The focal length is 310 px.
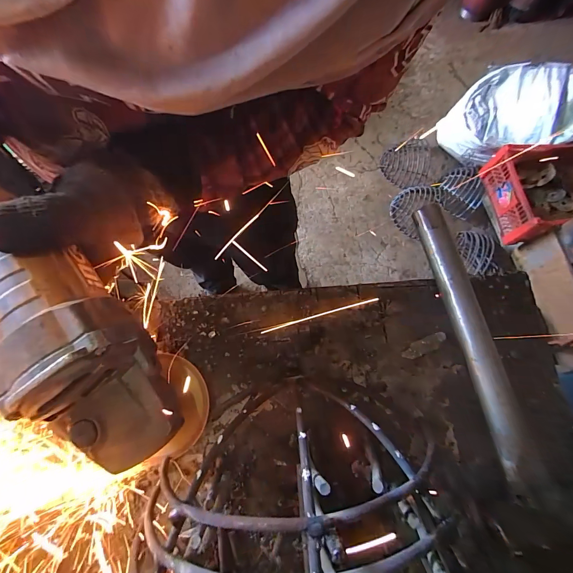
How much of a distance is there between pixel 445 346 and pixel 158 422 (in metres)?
0.214

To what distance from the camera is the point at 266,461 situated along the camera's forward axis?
9.13 inches

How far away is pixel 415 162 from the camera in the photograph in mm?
1311

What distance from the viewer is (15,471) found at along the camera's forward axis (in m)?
0.231

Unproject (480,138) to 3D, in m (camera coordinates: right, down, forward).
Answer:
(0.702, -0.538, 1.127)

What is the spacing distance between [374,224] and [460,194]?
0.350 metres

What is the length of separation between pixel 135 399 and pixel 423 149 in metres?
1.474

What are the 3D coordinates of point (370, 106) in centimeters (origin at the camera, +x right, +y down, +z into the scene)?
(7.0, -15.1, 26.1)

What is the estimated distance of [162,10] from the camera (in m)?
0.142

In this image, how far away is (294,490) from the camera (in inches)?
8.92

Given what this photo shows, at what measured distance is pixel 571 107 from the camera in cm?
102.0

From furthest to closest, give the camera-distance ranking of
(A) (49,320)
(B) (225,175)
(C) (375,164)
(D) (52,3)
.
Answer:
(C) (375,164) > (B) (225,175) > (A) (49,320) > (D) (52,3)

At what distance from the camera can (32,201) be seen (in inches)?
7.03

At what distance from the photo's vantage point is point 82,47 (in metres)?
0.147

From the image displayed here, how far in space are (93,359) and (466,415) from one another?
25.0 centimetres

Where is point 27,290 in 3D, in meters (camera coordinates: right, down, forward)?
(-0.144, 0.002, 0.173)

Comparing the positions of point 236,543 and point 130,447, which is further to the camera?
point 236,543

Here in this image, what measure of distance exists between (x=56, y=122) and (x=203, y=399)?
235 millimetres

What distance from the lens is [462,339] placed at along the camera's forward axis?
23.6cm

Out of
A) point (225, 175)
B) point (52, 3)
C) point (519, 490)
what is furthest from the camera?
point (225, 175)

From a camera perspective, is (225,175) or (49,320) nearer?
(49,320)

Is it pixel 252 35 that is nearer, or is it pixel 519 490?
pixel 252 35

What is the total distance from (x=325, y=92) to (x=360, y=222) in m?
1.087
